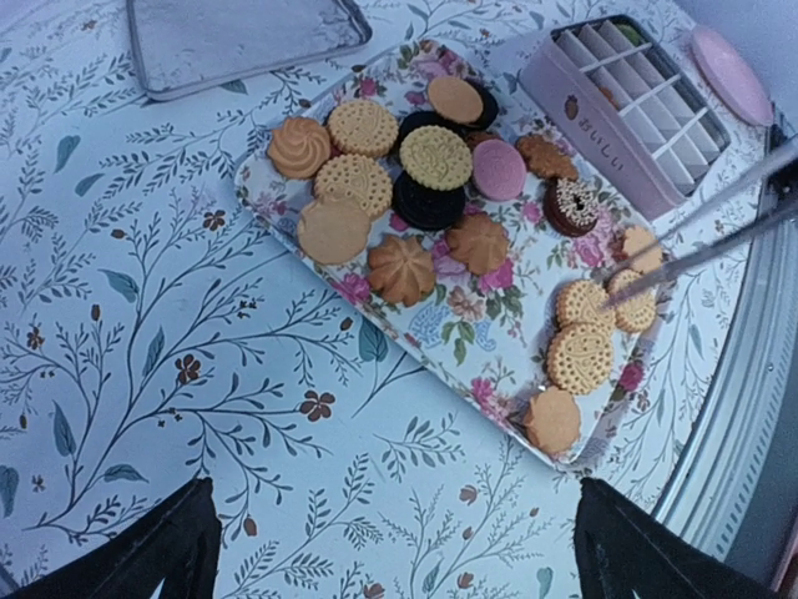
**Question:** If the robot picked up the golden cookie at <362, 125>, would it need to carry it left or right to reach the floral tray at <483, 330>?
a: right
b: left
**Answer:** a

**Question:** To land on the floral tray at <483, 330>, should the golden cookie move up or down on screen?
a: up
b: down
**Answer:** b

